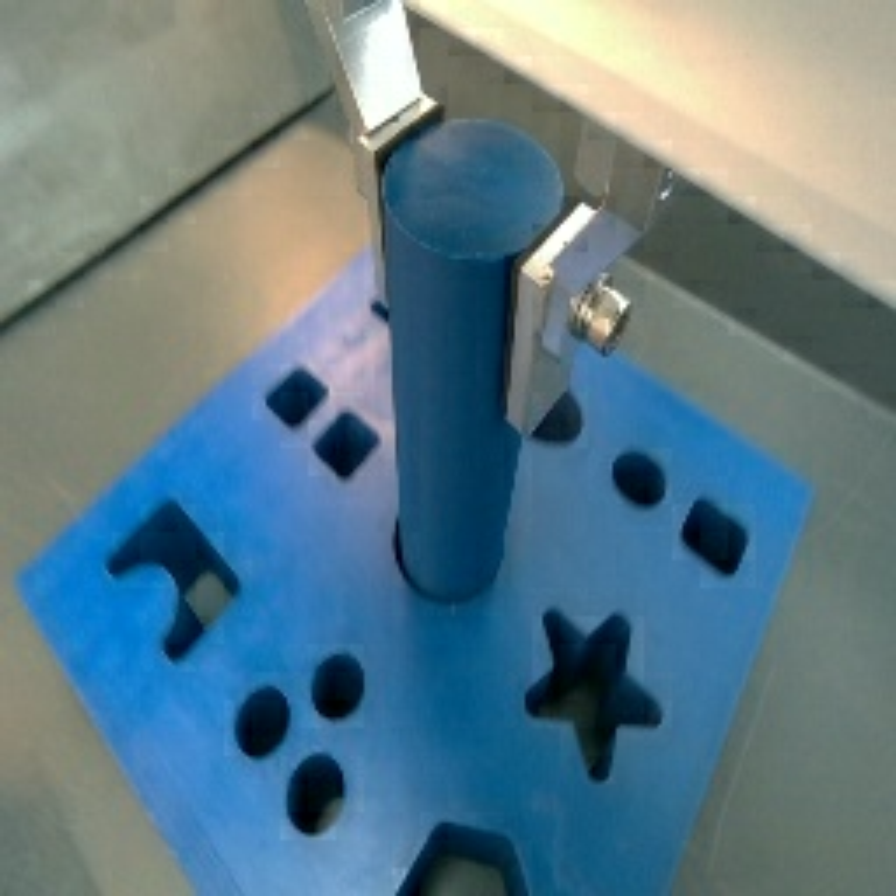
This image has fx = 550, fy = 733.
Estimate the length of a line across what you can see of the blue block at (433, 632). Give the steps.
True size ~ 24.2 cm
Opposite edges: (100, 502), (719, 745)
Apparent size = sqrt((719 - 100)**2 + (745 - 502)**2) = 665 px
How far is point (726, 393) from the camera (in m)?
0.313
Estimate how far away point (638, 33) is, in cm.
7.7
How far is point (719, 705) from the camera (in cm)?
18.5
